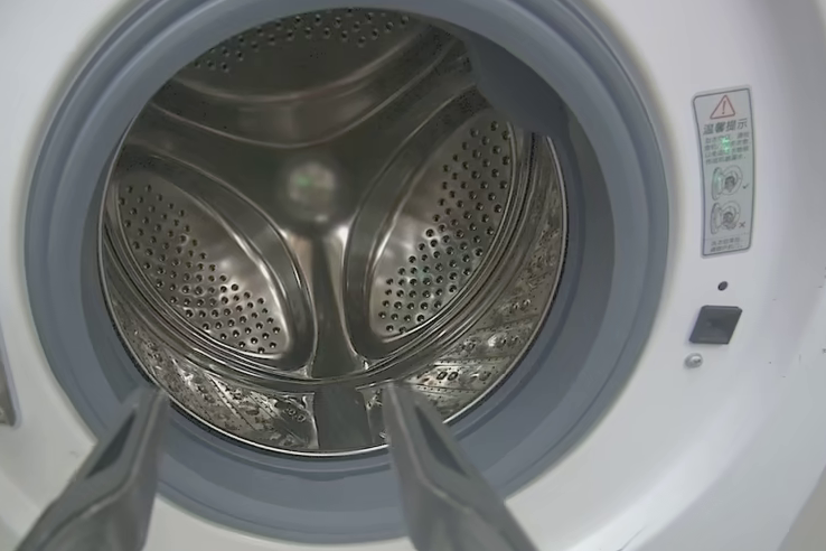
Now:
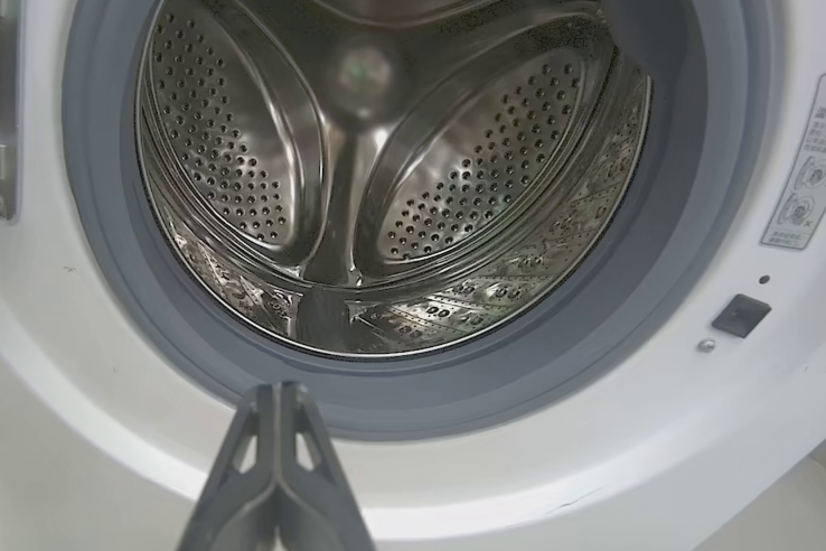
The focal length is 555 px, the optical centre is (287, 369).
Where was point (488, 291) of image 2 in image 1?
[489, 343]
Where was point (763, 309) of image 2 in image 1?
[734, 313]
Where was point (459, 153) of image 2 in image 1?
[424, 224]
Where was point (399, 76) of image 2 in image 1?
[342, 178]
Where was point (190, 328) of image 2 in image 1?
[197, 475]
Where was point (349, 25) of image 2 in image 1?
[284, 151]
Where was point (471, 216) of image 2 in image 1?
[451, 277]
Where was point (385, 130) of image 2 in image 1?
[345, 226]
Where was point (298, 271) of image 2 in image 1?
[305, 371]
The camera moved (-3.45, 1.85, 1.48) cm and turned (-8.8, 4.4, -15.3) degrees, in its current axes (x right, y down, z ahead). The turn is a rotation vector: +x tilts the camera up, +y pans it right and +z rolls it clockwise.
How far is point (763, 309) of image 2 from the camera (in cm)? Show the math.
In image 1: (734, 313)
Lens distortion: too large to triangulate
Depth by eye ~ 29.9 cm
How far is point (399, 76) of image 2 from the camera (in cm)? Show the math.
In image 1: (342, 178)
Lens distortion: small
Without the rotation = (342, 178) rotated by (8.8, -4.4, 15.3) degrees = (365, 97)
Disparity in x = 365 - 399 = -34 px
Pixels from centre = 365 - 287 = 78 px
Depth = (focal length * move right - pixels from centre * move ahead) / disparity = (555 * (-3.45) - 78 * 1.48) / (-34) = (-1914.75 - 115.44) / (-34) = -2030.19 / (-34) = 59.7 cm
